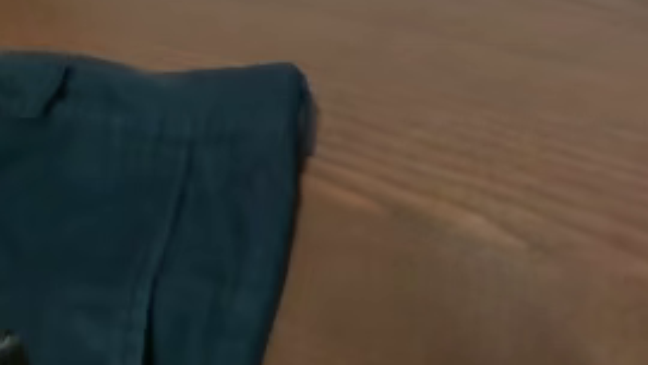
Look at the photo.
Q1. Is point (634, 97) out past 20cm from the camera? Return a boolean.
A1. true

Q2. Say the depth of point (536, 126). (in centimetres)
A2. Looks like 37.9cm.

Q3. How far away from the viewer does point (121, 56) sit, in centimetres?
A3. About 43.5cm from the camera.

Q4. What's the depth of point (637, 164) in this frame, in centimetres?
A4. It's roughly 35.5cm from the lens.

